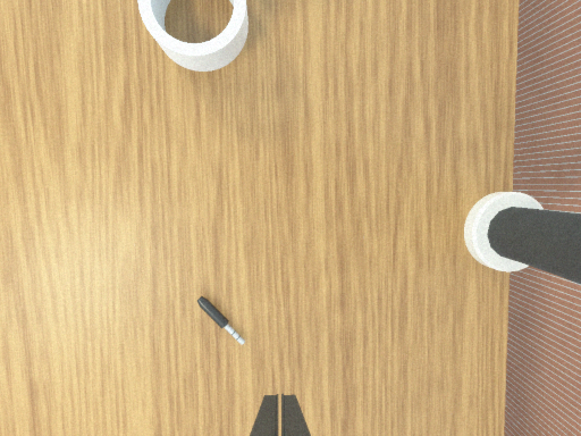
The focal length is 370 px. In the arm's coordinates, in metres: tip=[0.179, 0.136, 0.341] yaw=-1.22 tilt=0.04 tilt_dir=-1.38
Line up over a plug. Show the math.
Plug: pixel (219, 318)
Spot straight below the gripper: (270, 257)
Error right in the image ≈ -0.056 m
Error up in the image ≈ -0.065 m
Image right, in the arm's axes = (cos(yaw), sin(yaw)) = (cos(-1.22), sin(-1.22)) = (0.344, -0.939)
Image up, in the arm's axes = (-sin(yaw), cos(yaw)) = (0.939, 0.344)
Move = error right · image right + error up · image up = -0.056 · (0.344, -0.939) + (-0.065) · (0.939, 0.344) = (-0.080, 0.030) m
Target = tip + move = (0.179, 0.136) + (-0.080, 0.030) = (0.099, 0.166) m
Distance to move = √((-0.080)² + 0.030²) = 0.085 m
Lined up before moving (within 0.02 m)? 0.085 ≥ 0.02, so no
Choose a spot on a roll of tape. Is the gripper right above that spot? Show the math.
Roll of tape: pixel (198, 53)
Spot straight below the gripper: (270, 257)
Error right in the image ≈ -0.067 m
Error up in the image ≈ 0.202 m
Image right, in the arm's axes = (cos(yaw), sin(yaw)) = (cos(-1.22), sin(-1.22)) = (0.344, -0.939)
Image up, in the arm's axes = (-sin(yaw), cos(yaw)) = (0.939, 0.344)
Move = error right · image right + error up · image up = -0.067 · (0.344, -0.939) + 0.202 · (0.939, 0.344) = (0.167, 0.132) m
Target = tip + move = (0.179, 0.136) + (0.167, 0.132) = (0.346, 0.268) m
Distance to move = √(0.167² + 0.132²) = 0.213 m
Lined up (within 0.02 m)? 0.213 ≥ 0.02, so no
